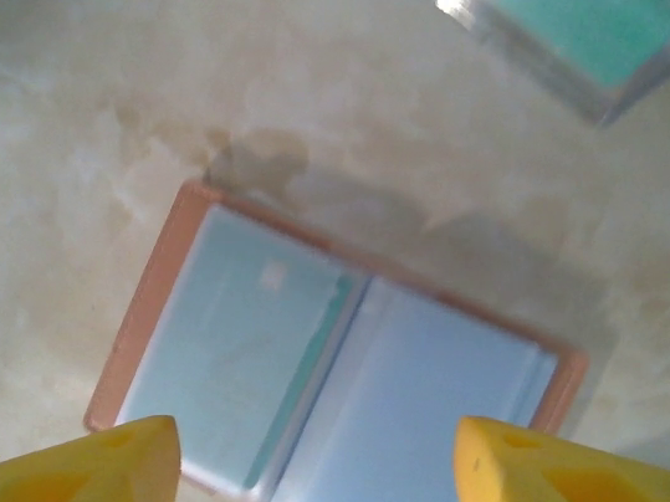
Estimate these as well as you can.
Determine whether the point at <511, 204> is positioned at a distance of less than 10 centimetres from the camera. No.
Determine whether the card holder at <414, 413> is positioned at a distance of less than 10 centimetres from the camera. No.
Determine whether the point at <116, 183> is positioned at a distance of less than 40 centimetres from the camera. Yes.
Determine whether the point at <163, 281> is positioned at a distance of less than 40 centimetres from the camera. Yes.
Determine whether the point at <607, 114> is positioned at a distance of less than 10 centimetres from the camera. No.
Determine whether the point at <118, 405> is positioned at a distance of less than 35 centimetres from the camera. Yes.
